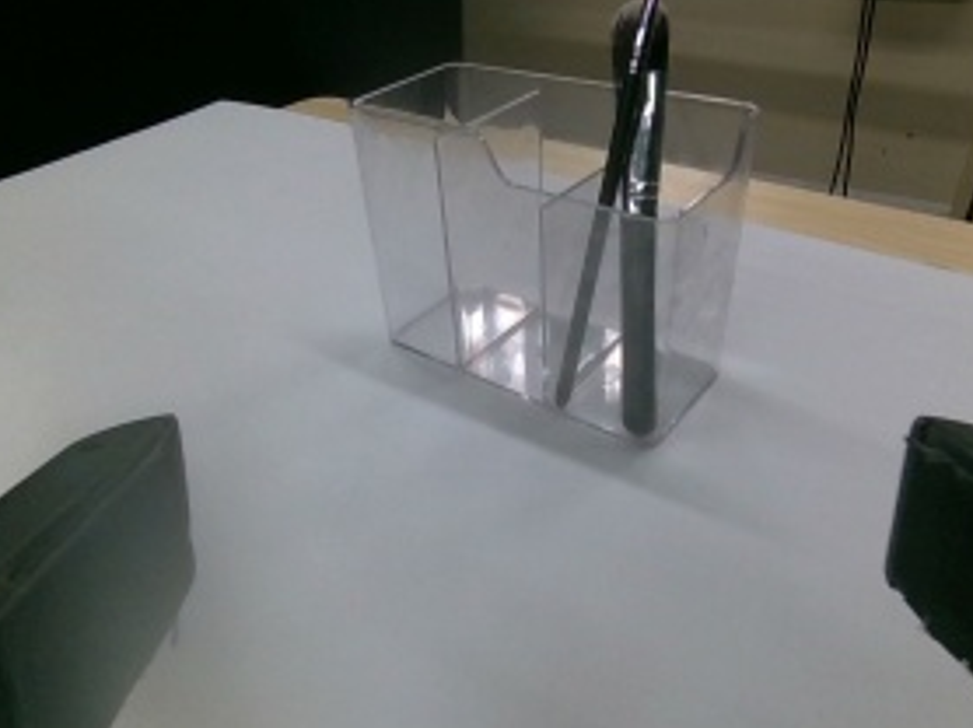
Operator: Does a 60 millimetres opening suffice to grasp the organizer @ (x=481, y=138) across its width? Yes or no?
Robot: No
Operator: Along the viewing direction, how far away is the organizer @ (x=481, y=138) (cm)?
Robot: 23.3 centimetres from the camera.
